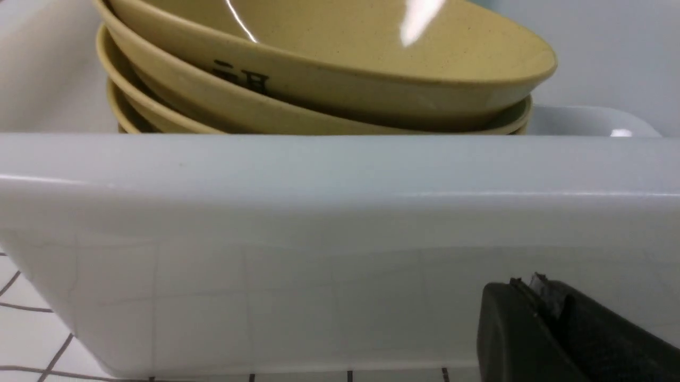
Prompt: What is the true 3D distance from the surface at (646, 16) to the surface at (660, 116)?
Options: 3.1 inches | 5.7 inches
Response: 3.1 inches

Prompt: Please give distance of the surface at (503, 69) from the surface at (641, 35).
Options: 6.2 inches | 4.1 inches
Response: 6.2 inches

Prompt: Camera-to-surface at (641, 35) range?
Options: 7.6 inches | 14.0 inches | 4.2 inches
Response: 14.0 inches

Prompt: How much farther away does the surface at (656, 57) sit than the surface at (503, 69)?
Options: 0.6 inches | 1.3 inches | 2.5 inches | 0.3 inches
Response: 2.5 inches

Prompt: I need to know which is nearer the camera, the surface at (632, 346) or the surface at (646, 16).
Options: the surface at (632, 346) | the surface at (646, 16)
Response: the surface at (632, 346)

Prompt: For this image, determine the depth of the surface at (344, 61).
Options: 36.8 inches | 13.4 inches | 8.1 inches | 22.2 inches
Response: 13.4 inches

